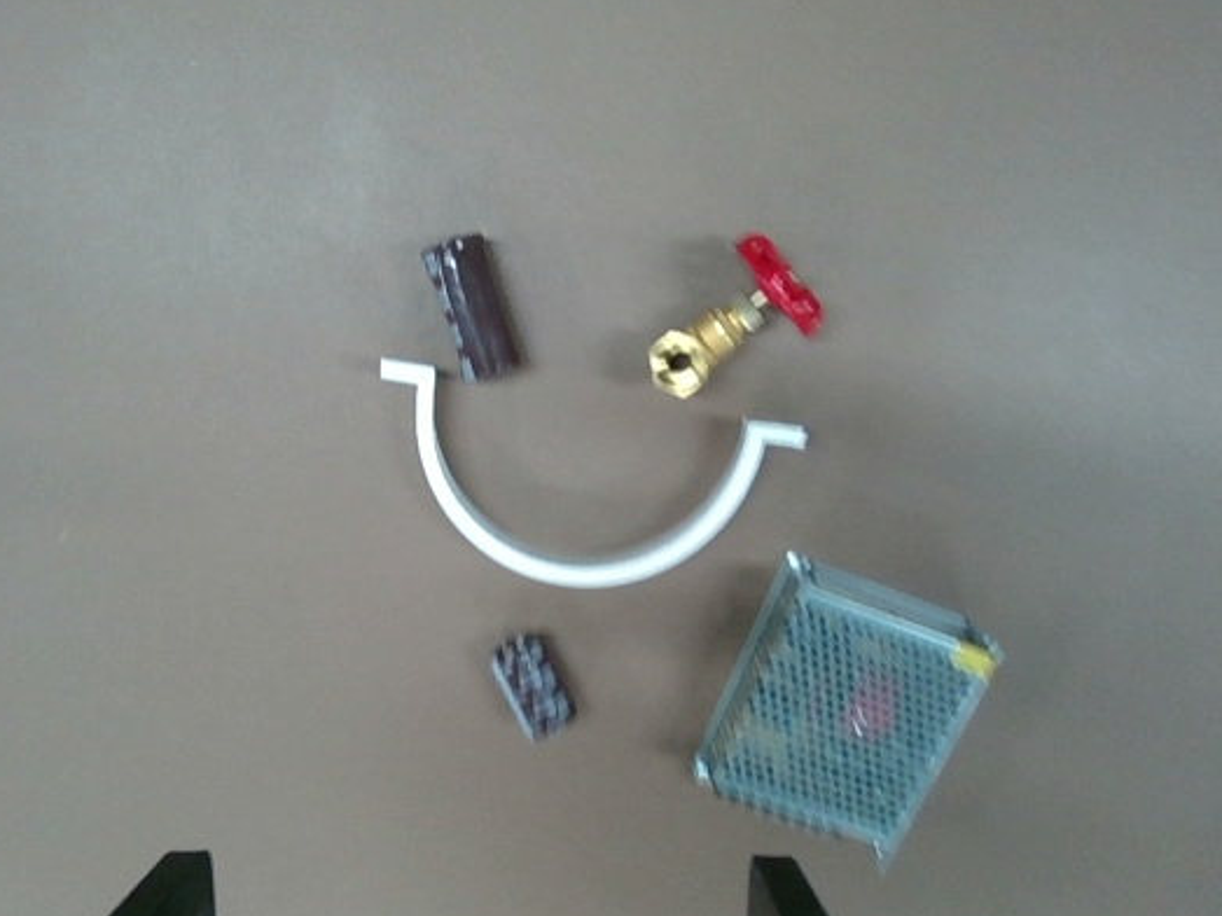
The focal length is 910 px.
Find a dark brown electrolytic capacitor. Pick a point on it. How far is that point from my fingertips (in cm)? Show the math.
Where the fingertips would meet: at (481, 903), depth ≈ 16.4 cm
Dark brown electrolytic capacitor: at (461, 265), depth ≈ 40.2 cm
Forward = object depth − fingertip depth = 40.2 − 16.4 = 23.8 cm
Right of the fingertips ≈ -2.4 cm
Down from the fingertips ≈ -19.4 cm
Total distance = √(forward² + right² + down²) = √(23.8² + (-2.4)² + (-19.4)²) = 30.8 cm
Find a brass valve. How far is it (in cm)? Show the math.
Pixel: (683, 358)
Edge pixels: (655, 384), (792, 275)
Size in the image = √((792 − 655)² + (384 − 275)²) = 175 px
Physical size ≈ 7.3 cm
Depth = focal length × physical size ÷ size in the image = 910 × 7.3 ÷ 175 = 38.0 cm
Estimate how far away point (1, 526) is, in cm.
46.9
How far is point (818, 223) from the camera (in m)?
0.410
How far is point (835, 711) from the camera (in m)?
0.440
